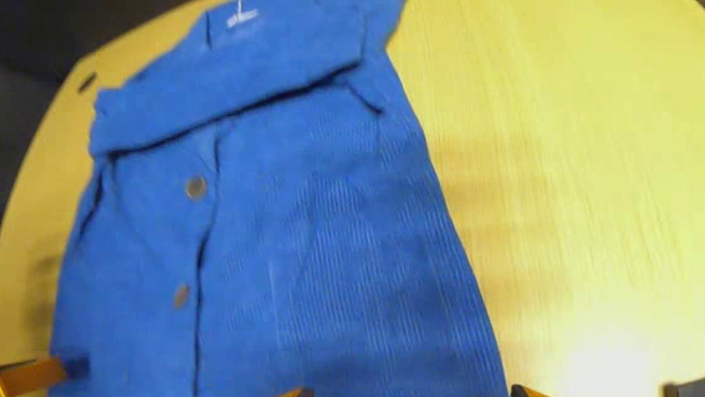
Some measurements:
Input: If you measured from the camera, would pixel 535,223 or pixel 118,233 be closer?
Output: pixel 535,223
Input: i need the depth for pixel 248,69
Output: about 43.1cm
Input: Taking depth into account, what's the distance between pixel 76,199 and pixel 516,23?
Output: about 58.9cm
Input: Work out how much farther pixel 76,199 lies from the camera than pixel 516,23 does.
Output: about 10.8cm
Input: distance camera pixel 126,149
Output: about 40.9cm
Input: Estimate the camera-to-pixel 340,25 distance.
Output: about 42.0cm
